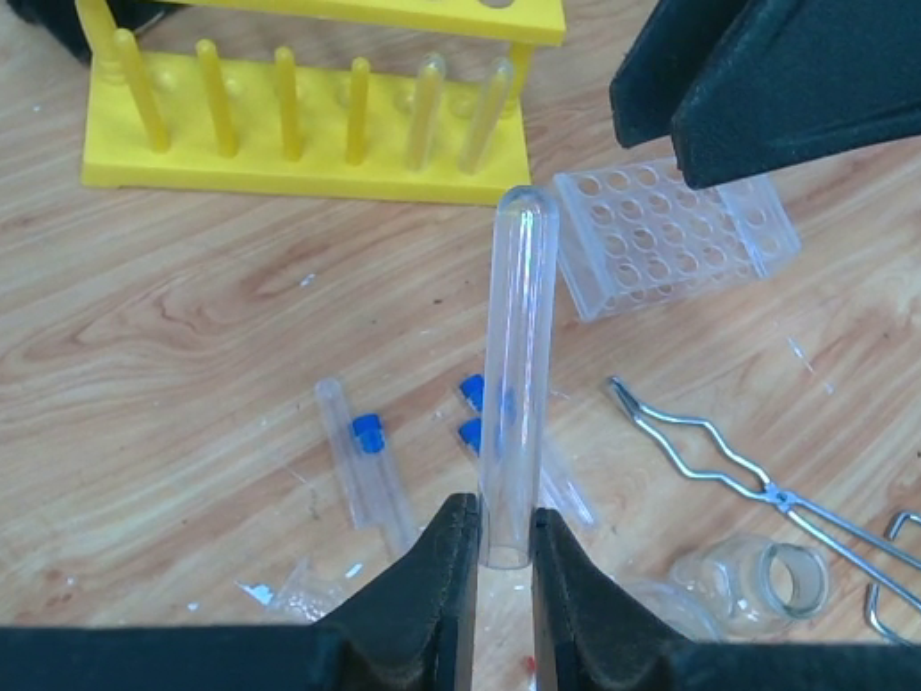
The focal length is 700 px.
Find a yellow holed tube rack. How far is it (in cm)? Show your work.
Position in the image: (203, 120)
Endpoints: (90, 93), (521, 113)
Span in the image = √((521 - 90)² + (113 - 93)²) = 431 px
Physical span ≈ 22.8 cm
Depth = focal length · physical span / span in the image = 700 · 22.8 / 431 = 37.0 cm
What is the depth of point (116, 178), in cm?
34.8
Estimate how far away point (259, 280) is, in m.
0.356
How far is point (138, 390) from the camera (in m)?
0.325
